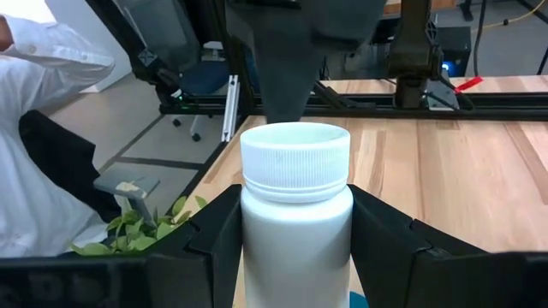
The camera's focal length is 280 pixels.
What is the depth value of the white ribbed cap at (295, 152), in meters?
approximately 0.07 m

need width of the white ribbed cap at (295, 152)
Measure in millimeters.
approximately 31 mm

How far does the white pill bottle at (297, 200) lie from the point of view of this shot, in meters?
approximately 0.08 m

